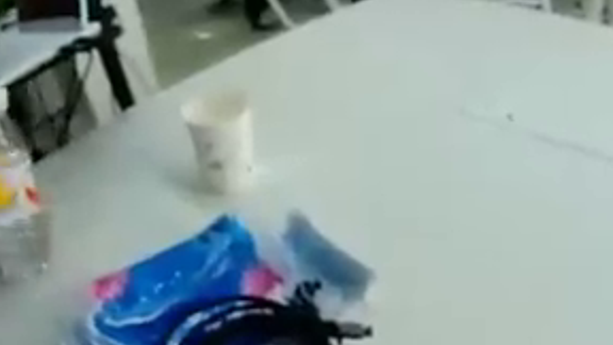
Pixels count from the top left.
Input: Someone wants to drag the bottle to the paper cup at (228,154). Do they drag it right or left in the picture?
Output: right
Input: In the camera image, is the bottle up or down from the paper cup?
Output: down
Input: Can you tell me if the paper cup is too wide for a gripper that opens to 3 centimetres? (Y/N)
Output: Y
